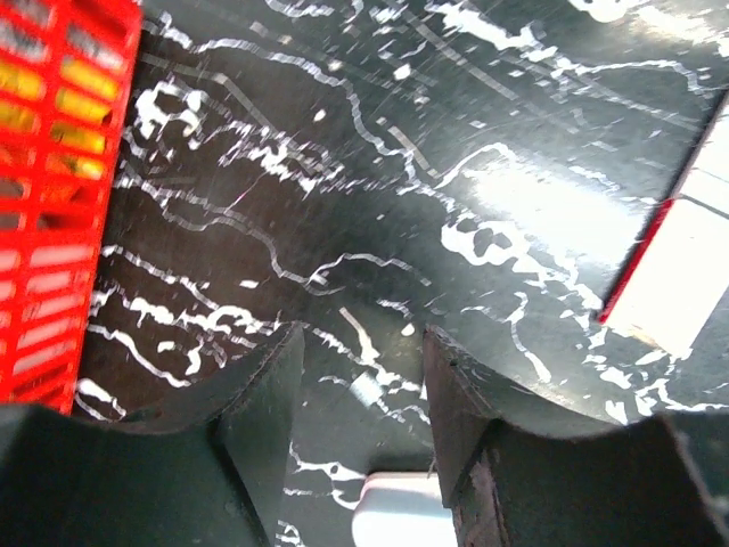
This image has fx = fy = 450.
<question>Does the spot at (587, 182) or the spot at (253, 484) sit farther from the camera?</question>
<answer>Between the spot at (587, 182) and the spot at (253, 484), the greater distance from the camera belongs to the spot at (587, 182).</answer>
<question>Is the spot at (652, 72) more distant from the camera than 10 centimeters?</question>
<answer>Yes.</answer>
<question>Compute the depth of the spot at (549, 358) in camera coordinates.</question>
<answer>The spot at (549, 358) sits 23.5 centimeters from the camera.</answer>
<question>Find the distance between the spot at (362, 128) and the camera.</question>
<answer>Measured from the camera, the spot at (362, 128) is 23.6 centimeters away.</answer>
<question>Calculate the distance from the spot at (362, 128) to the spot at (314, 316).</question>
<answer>The Euclidean distance from the spot at (362, 128) to the spot at (314, 316) measures 10.7 centimeters.</answer>
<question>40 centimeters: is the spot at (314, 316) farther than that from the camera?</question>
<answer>No.</answer>
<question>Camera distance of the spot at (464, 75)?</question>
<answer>From where the picture was taken, the spot at (464, 75) is about 22.4 centimeters away.</answer>
